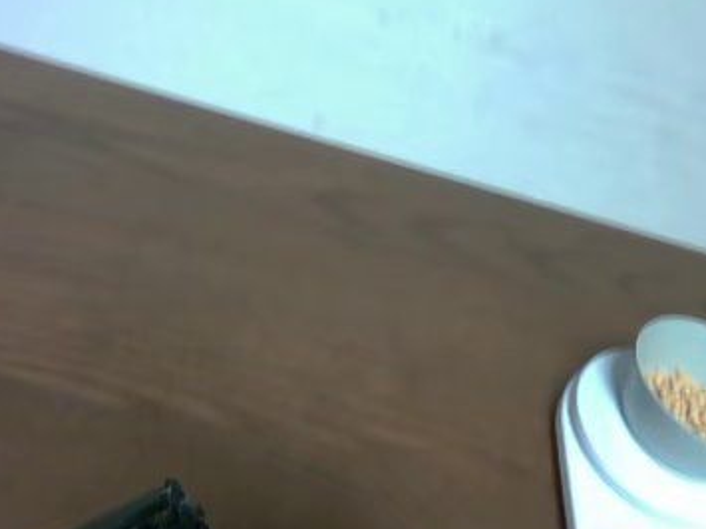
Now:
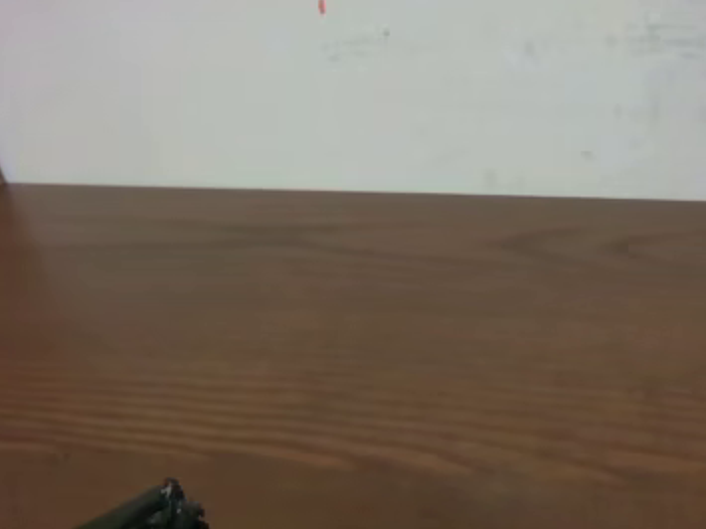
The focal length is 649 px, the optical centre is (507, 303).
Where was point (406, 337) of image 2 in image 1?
[203, 280]
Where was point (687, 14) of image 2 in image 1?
[529, 33]
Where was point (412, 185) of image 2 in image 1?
[238, 109]
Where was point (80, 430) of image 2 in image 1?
out of view
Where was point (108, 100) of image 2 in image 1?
out of view
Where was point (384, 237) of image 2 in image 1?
[198, 163]
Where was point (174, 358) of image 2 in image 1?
out of view
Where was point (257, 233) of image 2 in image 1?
[55, 124]
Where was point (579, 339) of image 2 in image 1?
[363, 313]
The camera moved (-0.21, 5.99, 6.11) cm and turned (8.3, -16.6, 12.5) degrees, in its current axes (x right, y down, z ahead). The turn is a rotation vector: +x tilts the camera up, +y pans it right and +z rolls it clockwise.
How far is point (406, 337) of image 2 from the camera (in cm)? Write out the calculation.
In image 1: (203, 280)
Lens distortion: small
With the camera's turn undone = (203, 280) rotated by (-8.3, 16.6, -12.5) degrees = (419, 414)
Parallax in y = 414 - 337 = 77 px
Pixels from centre = 414 - 303 = 111 px
Depth = (focal length · move down - pixels from centre · move ahead) / parallax = (649 · 5.99 - 111 · 6.11) / 77 = (3887.51 - 678.21) / 77 = 3209.3 / 77 = 41.7 cm
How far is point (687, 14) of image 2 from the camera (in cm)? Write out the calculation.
In image 1: (529, 33)
Lens distortion: small
With the camera's turn undone = (529, 33) rotated by (-8.3, 16.6, -12.5) degrees = (667, 110)
Parallax in y = 110 - 14 = 96 px
Pixels from centre = 110 - 303 = -193 px
Depth = (focal length · move down - pixels from centre · move ahead) / parallax = (649 · 5.99 - (-193) · 6.11) / 96 = (3887.51 - (-1179.23)) / 96 = 5066.74 / 96 = 52.8 cm
